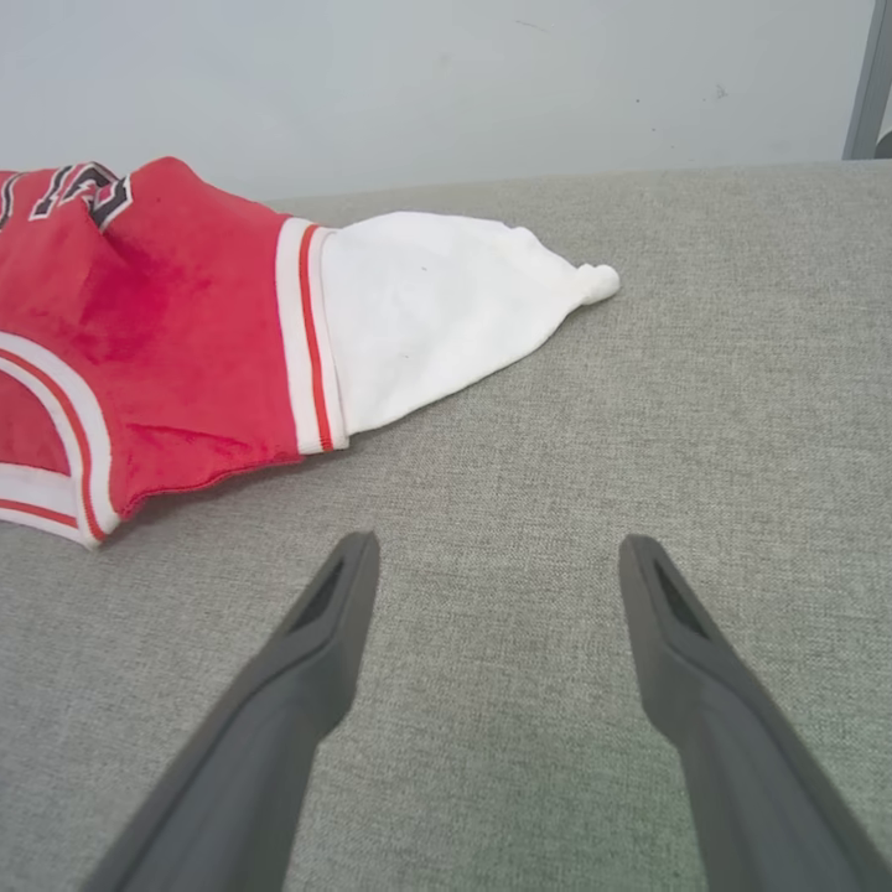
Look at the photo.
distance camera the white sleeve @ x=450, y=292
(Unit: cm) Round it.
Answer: Roughly 25 centimeters.
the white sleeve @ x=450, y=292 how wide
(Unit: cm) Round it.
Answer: Roughly 10 centimeters.
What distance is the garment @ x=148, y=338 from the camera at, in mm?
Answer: Roughly 239 millimeters.
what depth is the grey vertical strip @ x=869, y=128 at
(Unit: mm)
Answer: Roughly 512 millimeters.
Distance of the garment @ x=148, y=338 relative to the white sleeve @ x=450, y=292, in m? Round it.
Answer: Roughly 0.12 meters.
